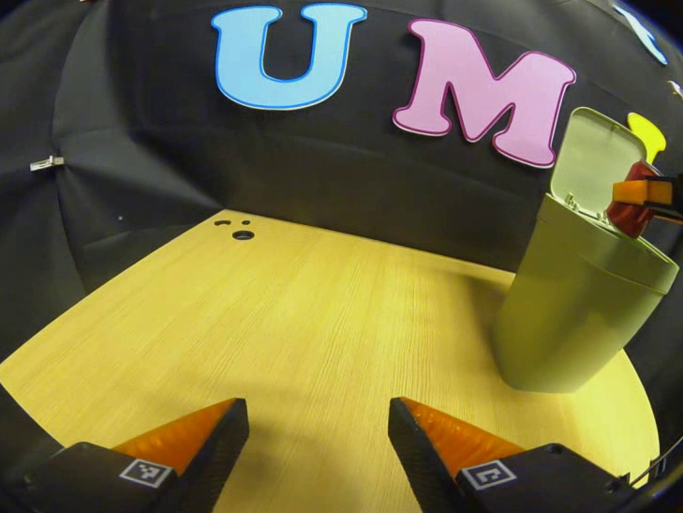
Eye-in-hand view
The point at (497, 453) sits 3.2in from the camera.
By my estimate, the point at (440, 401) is 13.3in from the camera.
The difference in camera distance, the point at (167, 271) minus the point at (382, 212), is -7.1in.
